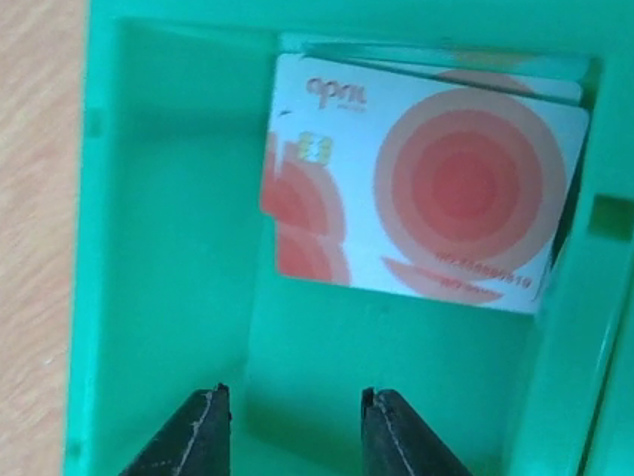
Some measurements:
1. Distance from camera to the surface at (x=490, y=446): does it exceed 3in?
Yep
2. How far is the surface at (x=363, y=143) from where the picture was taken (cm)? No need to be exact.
18
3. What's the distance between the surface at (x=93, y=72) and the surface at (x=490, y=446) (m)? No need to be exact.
0.16
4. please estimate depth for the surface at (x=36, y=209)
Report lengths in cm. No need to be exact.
26
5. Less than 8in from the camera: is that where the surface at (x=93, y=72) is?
Yep
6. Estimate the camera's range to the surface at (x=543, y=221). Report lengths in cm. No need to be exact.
16
